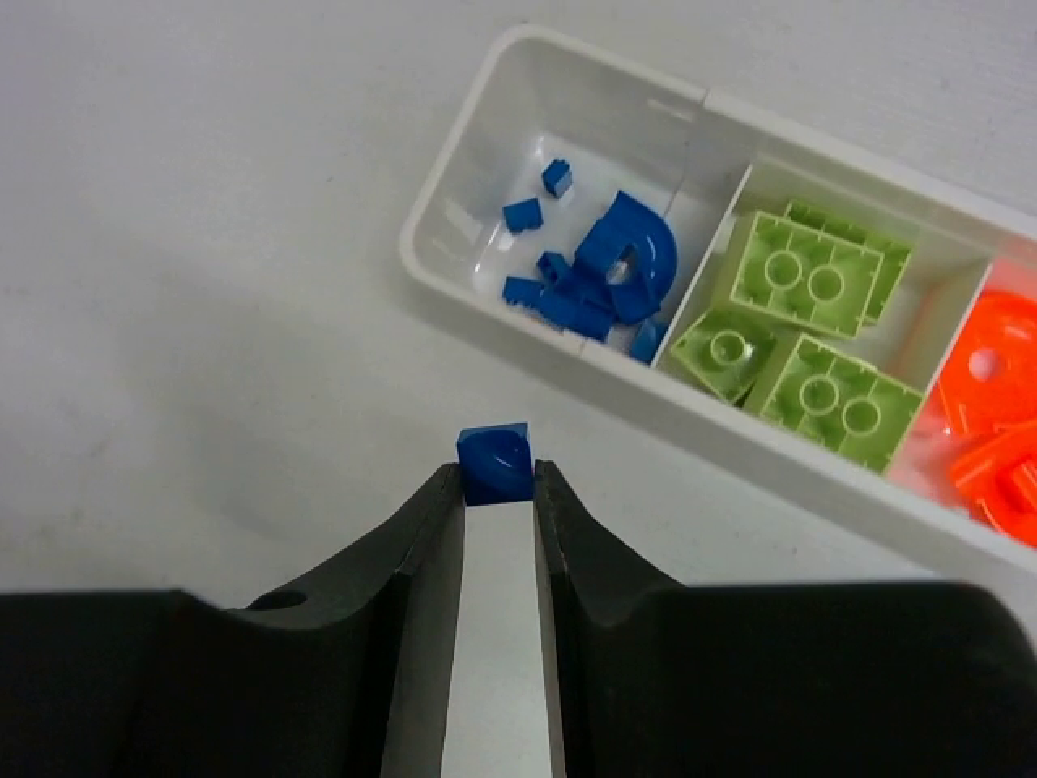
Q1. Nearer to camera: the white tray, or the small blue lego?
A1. The small blue lego.

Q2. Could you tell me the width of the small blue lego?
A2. 0.6 in.

